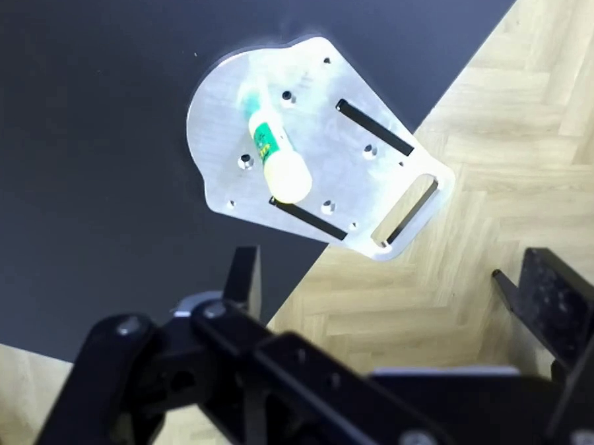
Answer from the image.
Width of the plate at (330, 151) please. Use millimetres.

177 millimetres

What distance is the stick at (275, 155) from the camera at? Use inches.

14.2 inches

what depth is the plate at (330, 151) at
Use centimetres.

46.8 centimetres

